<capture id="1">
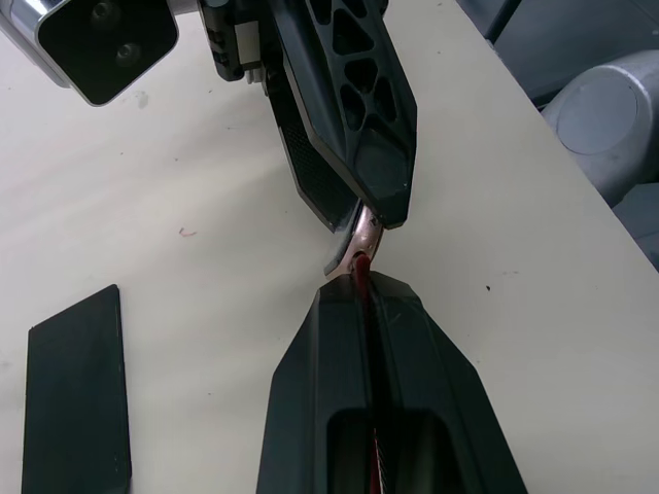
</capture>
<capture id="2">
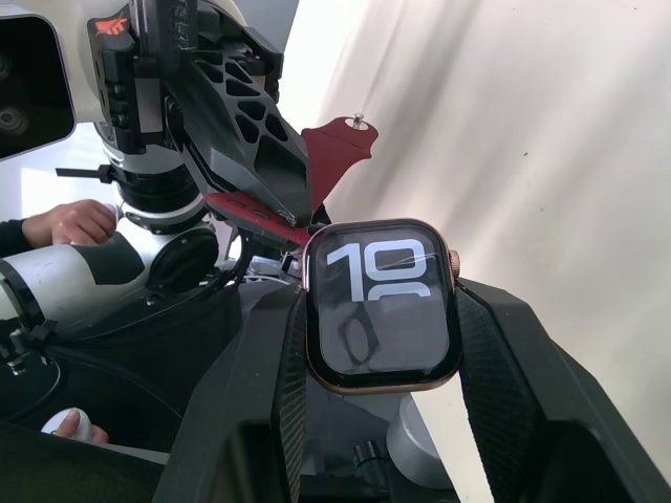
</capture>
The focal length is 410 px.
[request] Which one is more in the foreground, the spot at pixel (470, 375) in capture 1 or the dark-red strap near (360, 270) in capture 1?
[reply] The spot at pixel (470, 375) in capture 1
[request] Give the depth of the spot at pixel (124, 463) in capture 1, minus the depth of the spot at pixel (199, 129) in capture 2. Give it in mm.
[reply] 51 mm
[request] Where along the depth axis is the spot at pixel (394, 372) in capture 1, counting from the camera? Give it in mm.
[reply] 62 mm
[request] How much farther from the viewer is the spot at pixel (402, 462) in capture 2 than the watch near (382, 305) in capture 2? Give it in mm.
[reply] 250 mm
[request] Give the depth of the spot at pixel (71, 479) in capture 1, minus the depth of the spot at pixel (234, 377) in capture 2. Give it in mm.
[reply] 104 mm
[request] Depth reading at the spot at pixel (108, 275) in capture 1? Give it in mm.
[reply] 224 mm
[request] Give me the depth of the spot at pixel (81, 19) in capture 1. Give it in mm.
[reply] 105 mm
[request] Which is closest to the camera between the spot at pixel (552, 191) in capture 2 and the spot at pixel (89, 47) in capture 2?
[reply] The spot at pixel (89, 47) in capture 2
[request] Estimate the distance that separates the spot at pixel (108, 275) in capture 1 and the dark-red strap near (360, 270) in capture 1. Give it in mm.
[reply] 183 mm
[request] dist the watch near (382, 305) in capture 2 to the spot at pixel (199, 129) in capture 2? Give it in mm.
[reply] 69 mm
